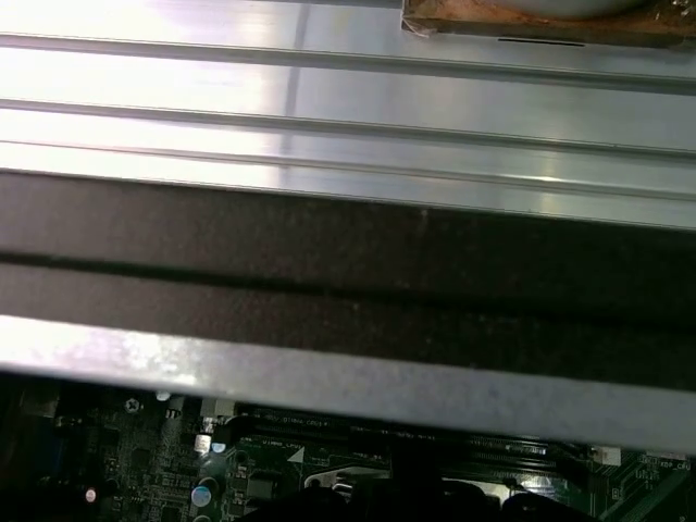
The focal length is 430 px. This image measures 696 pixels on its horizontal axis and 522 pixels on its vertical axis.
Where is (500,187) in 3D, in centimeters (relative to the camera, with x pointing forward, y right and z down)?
(21.2, 7.5, -3.9)

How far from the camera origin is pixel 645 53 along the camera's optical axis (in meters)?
0.214

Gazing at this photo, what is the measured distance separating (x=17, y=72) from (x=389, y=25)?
0.197 metres

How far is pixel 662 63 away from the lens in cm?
21.3

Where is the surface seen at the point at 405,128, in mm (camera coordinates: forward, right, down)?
(213, 28, -69)

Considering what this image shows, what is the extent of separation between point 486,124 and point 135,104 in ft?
0.585

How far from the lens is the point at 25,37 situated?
22.8 cm

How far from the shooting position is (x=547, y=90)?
215 millimetres

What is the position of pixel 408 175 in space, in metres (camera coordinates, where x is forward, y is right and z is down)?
(0.214, 0.030, -0.045)

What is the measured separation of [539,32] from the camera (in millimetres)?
215

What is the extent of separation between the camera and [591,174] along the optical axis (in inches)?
8.24

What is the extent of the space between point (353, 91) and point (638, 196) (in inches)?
5.91

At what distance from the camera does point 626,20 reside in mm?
210

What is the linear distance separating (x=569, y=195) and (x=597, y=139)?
0.031 metres

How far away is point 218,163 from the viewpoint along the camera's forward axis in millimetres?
216

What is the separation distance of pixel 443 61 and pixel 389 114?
39 mm

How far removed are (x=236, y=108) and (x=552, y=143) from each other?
159 mm

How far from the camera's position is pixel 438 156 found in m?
0.214
